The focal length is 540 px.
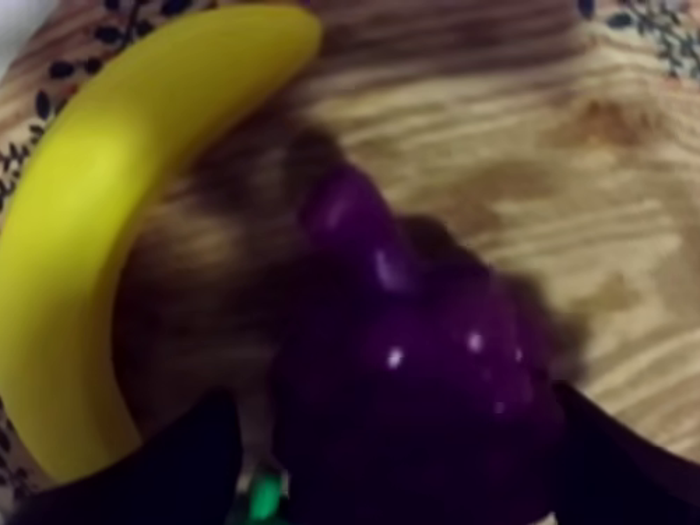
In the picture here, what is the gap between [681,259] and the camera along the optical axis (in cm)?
14.3

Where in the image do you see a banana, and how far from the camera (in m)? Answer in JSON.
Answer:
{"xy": [105, 252], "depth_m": 0.115}

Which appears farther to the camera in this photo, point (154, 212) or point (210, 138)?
point (154, 212)

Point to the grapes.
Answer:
(411,377)

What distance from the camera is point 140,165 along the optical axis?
0.109 metres

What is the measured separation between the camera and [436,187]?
142 millimetres

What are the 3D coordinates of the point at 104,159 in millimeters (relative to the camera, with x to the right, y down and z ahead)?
(-52, -22, 105)

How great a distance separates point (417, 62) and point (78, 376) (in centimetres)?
11.8

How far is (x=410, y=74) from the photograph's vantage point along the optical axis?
0.133m

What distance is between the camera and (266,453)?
15.5cm

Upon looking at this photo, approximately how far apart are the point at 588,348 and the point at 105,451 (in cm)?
14.5

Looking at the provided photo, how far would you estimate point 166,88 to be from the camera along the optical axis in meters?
0.106

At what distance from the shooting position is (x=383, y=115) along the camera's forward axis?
137mm

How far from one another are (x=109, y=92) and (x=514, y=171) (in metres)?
0.103

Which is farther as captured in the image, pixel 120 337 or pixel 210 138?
pixel 120 337

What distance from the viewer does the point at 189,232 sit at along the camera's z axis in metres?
0.146

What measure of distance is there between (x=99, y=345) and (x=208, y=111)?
6.5cm

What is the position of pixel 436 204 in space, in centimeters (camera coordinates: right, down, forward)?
(2.3, -1.5, 14.3)

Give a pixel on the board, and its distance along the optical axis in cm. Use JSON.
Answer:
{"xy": [636, 183], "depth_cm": 13.8}
